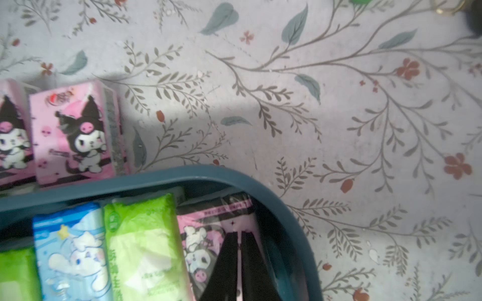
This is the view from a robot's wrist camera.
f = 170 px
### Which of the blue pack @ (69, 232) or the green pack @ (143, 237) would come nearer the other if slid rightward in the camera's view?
the blue pack

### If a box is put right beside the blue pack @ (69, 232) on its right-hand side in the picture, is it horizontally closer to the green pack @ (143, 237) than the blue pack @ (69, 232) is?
yes

